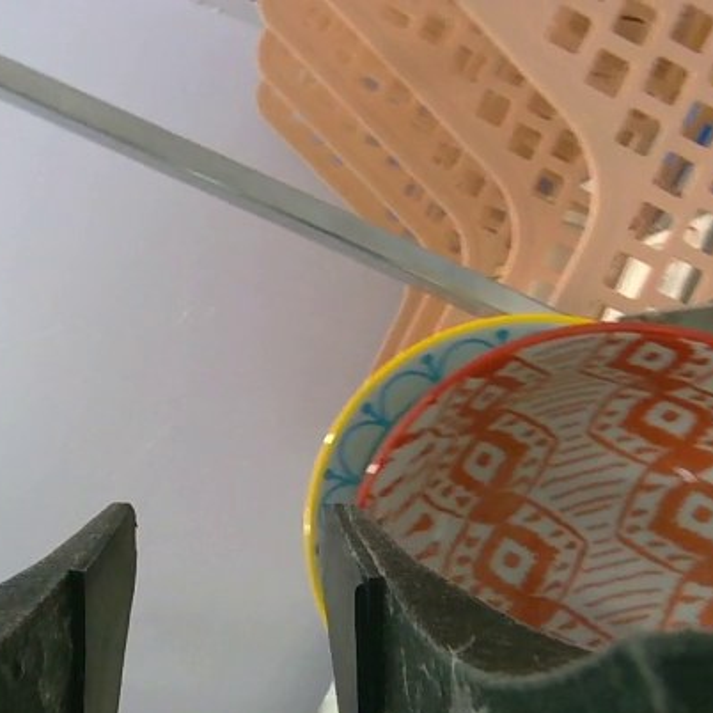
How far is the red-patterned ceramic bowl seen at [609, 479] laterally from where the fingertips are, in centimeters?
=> right: 9.9 cm
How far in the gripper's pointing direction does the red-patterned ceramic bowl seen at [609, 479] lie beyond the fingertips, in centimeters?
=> roughly 2.4 cm
